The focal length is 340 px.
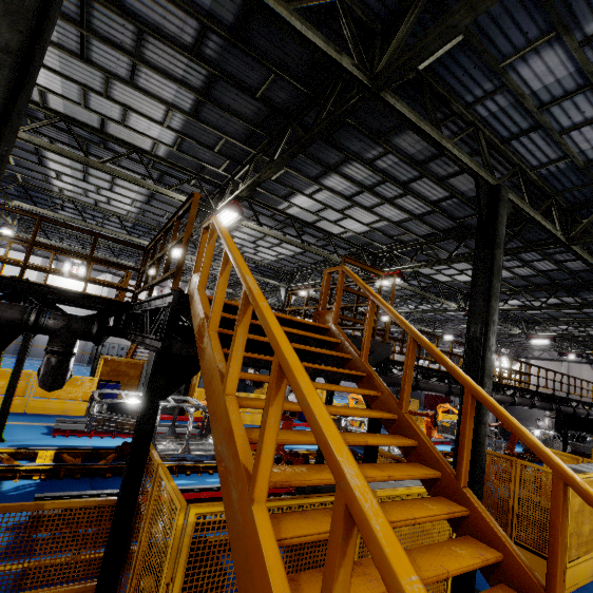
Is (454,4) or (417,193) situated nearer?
(454,4)

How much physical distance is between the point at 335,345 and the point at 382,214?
27.5 ft

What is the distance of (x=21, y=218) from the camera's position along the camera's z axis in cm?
2128

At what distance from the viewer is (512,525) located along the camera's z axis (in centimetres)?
735

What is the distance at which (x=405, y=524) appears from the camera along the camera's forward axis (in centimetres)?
244

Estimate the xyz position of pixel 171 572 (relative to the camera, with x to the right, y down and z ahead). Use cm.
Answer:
(-103, 229, 276)

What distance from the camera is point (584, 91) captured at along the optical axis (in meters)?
5.95

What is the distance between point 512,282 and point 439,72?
13525 mm

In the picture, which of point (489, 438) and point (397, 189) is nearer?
point (397, 189)

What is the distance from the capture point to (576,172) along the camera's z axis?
26.5 feet

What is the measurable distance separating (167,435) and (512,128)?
12207mm

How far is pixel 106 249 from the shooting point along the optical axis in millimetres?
26072

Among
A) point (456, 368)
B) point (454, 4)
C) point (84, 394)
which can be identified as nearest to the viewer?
point (456, 368)

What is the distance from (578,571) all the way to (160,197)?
1703cm

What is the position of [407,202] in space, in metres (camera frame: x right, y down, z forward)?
(3.62, -3.04, 10.93)

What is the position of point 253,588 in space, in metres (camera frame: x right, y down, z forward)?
(-0.22, 1.51, 1.71)

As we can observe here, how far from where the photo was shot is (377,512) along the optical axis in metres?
1.27

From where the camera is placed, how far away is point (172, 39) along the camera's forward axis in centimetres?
671

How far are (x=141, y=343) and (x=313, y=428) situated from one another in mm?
4494

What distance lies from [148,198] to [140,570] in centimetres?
1413

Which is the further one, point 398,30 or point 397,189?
point 397,189

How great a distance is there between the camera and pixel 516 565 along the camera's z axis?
2484mm

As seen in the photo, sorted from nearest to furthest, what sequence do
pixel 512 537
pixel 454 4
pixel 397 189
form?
pixel 454 4 → pixel 512 537 → pixel 397 189
